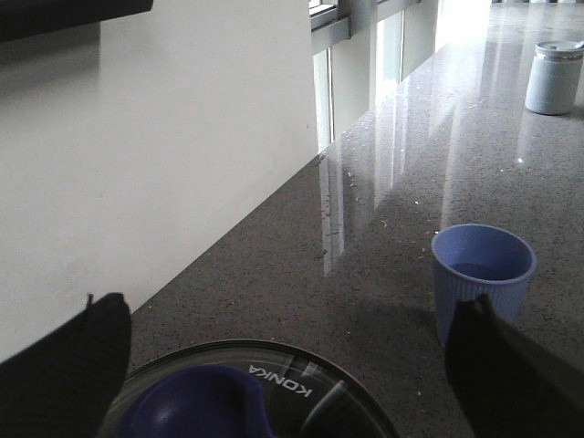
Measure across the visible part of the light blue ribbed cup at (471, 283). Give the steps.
Real span ≈ 7.3 cm
Opposite edges: (435, 285), (528, 280)
Span in the image = √((528 − 435)² + (285 − 280)²) = 93 px
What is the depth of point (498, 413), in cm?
8.7
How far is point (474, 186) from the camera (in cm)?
68.2
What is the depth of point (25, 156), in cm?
35.0
